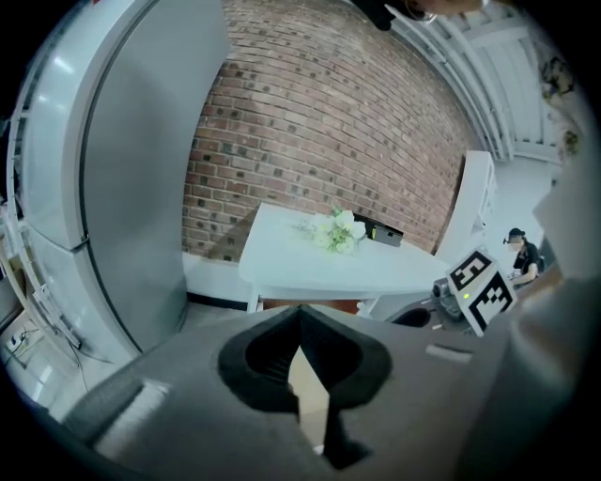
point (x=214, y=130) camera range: 52.3 cm
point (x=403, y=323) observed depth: 17.3 cm
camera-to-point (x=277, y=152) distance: 63.5 cm
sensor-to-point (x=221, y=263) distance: 77.9 cm
